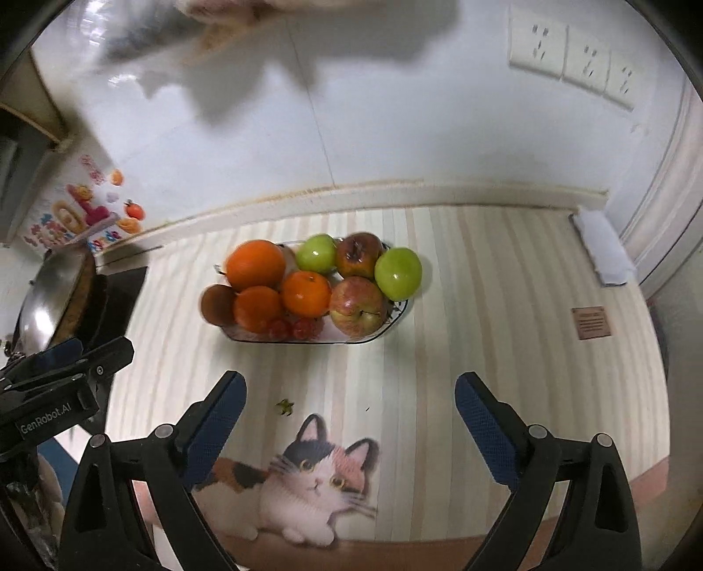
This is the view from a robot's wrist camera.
Q: Looking through the camera, how would the small red fruit located at <279, 328> have to move, left/right, up/down and forward/back, to end up at the red apple located at <357, 304>?
1. left: 0.09 m, up: 0.03 m and back: 0.03 m
2. right: 0.09 m, up: 0.03 m and back: 0.03 m
3. left: 0.09 m, down: 0.03 m and back: 0.03 m
4. right: 0.09 m, down: 0.03 m and back: 0.03 m
A: 2
Q: Is the red apple more than 0.1 m wide?
1. Yes
2. No
A: 2
